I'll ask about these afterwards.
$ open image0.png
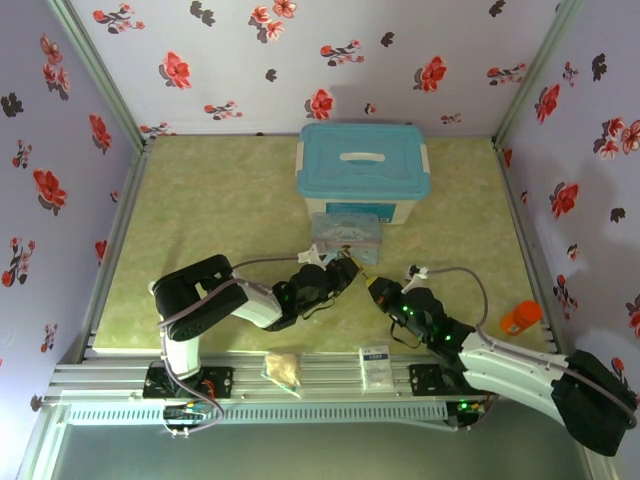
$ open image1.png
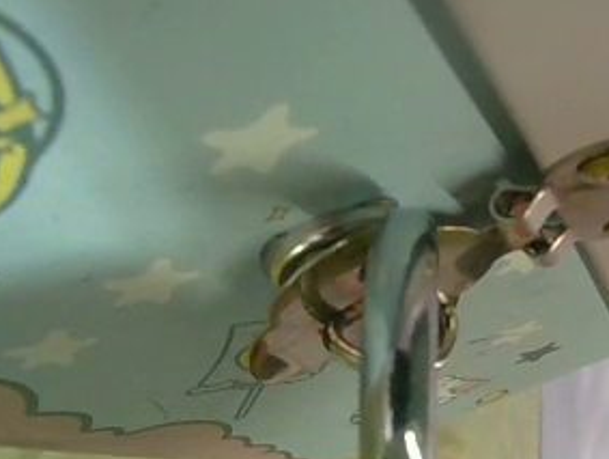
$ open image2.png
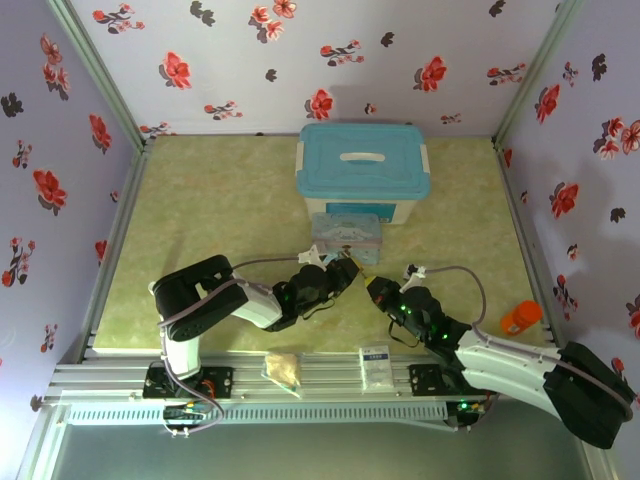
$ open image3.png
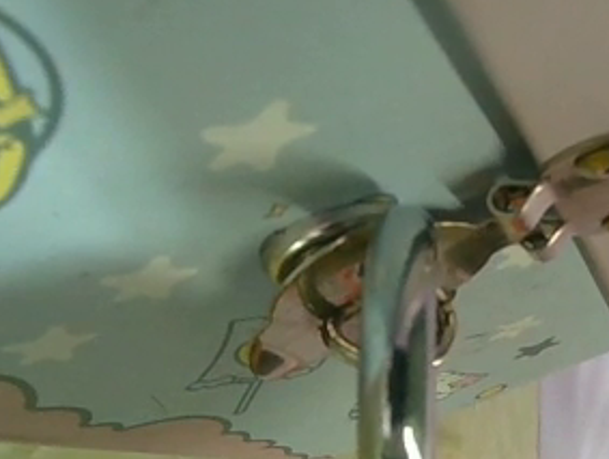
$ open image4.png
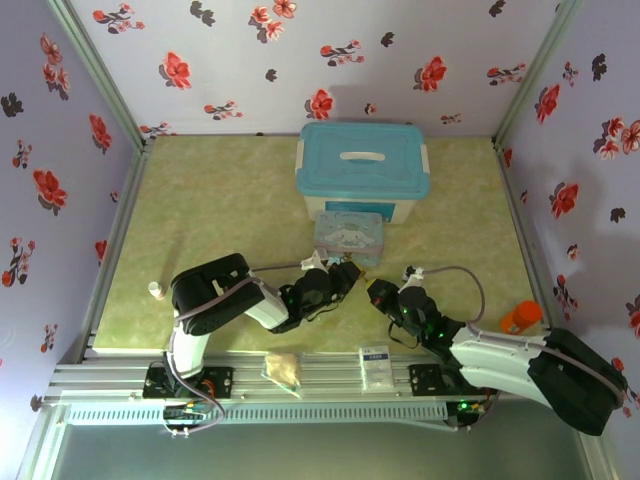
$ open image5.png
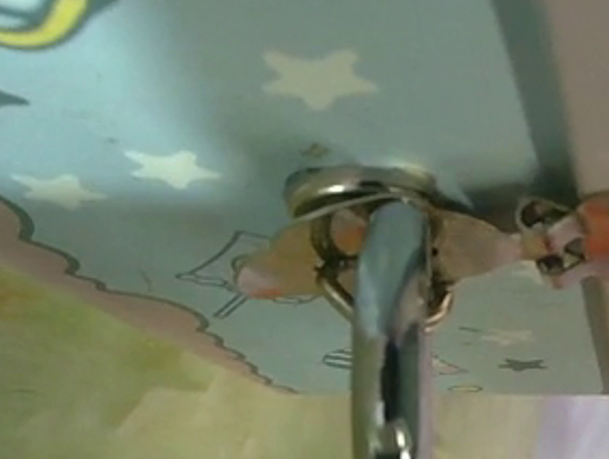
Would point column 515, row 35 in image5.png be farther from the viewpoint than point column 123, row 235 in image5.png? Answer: No.
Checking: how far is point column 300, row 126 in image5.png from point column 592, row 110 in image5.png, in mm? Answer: 22 millimeters.
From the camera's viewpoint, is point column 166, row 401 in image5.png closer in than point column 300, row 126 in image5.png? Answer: No.
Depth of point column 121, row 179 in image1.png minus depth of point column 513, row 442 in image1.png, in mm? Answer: -398 millimeters.
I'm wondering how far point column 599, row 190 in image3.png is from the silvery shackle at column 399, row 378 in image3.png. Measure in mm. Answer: 24 millimeters.
